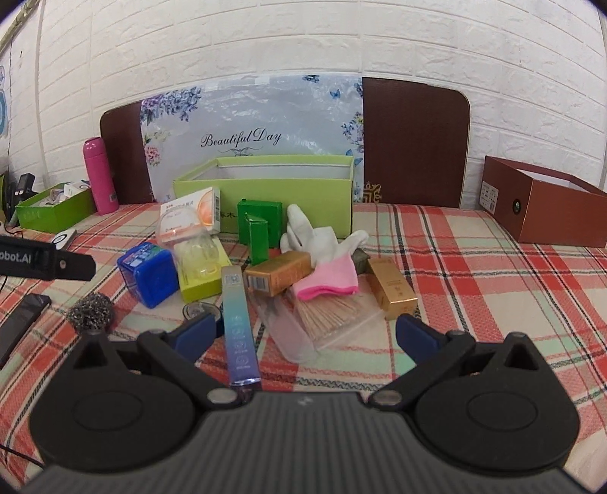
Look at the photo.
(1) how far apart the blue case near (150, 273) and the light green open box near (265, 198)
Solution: 19 cm
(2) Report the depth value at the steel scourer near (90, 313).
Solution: 22 cm
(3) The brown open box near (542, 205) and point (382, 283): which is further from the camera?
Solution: the brown open box near (542, 205)
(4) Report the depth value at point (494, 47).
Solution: 36 cm
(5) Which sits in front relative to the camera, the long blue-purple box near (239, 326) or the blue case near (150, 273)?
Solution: the long blue-purple box
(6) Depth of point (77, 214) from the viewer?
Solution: 53 cm
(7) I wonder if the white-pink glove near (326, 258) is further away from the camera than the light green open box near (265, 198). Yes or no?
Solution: no
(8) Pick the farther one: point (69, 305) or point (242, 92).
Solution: point (242, 92)
